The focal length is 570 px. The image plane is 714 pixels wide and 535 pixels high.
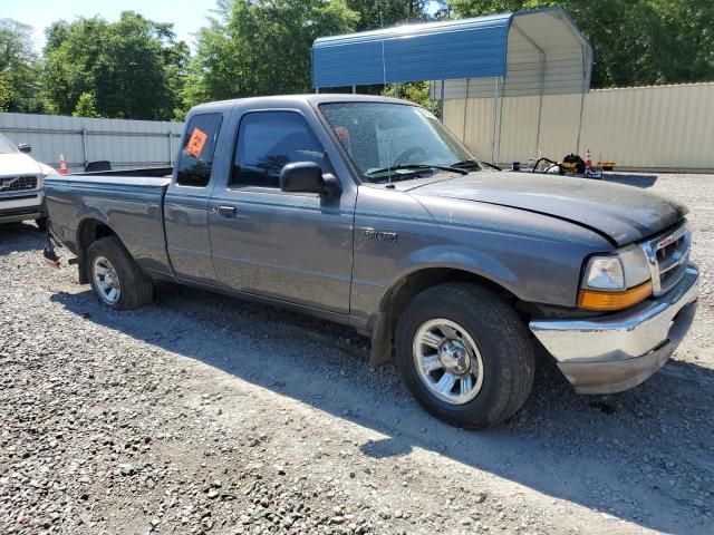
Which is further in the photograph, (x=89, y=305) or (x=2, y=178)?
(x=2, y=178)

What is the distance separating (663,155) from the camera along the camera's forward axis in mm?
17969

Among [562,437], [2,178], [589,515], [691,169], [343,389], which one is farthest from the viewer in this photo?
[691,169]

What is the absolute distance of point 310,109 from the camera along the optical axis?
3904 mm

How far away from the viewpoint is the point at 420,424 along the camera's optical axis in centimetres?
345

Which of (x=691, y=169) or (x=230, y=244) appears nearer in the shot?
(x=230, y=244)

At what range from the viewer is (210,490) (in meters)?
2.85

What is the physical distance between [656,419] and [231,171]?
3.37 m

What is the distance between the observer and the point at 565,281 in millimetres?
2824

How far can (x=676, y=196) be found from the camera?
39.1ft

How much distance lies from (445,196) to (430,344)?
889 millimetres

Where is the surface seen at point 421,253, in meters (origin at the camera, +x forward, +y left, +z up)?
(3.29, -0.37, 0.08)

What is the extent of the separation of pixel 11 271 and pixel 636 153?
708 inches

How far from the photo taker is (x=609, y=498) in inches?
108

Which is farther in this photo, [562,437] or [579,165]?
[579,165]

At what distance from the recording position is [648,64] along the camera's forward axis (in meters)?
27.1

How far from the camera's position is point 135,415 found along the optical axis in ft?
11.9

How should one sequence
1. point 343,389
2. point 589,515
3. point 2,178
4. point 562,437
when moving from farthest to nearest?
point 2,178 → point 343,389 → point 562,437 → point 589,515

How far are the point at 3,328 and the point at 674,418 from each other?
17.9 feet

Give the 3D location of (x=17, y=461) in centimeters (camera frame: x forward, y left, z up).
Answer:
(315, 188, -108)

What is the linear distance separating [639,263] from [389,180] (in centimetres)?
158

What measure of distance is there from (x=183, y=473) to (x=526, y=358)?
1930mm

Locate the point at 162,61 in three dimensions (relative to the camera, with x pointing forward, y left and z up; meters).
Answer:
(45.31, 15.54, 16.43)
